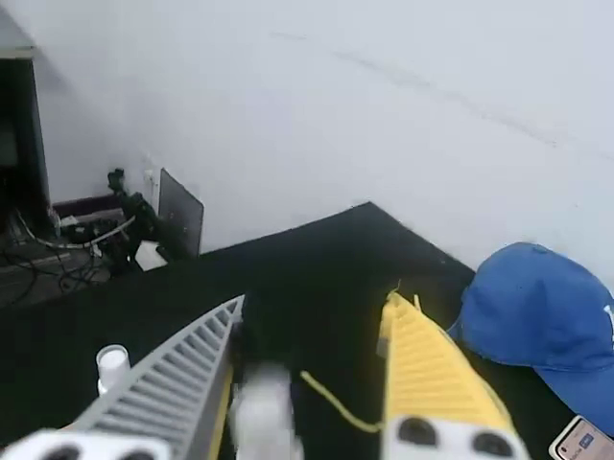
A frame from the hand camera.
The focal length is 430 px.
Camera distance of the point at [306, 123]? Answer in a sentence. From the lens, the point at [306, 123] is about 37.0 inches away.
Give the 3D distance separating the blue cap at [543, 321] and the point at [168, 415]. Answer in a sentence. The estimated distance from the point at [168, 415] to the blue cap at [543, 321] is 21.0 inches.
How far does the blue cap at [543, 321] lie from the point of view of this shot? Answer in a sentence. The distance from the camera to the blue cap at [543, 321] is 20.2 inches.
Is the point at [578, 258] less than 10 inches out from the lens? no
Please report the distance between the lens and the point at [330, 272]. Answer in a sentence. Along the camera's viewing axis, the point at [330, 272] is 26.6 inches out.
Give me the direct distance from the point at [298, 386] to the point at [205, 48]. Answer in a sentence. The real-world distance between the point at [298, 386] and the point at [205, 48] is approximately 37.3 inches.
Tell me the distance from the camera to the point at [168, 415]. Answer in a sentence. Seen from the camera, the point at [168, 415] lies at a depth of 3.3 inches.
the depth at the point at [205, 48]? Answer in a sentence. The camera sees the point at [205, 48] at a depth of 44.4 inches.
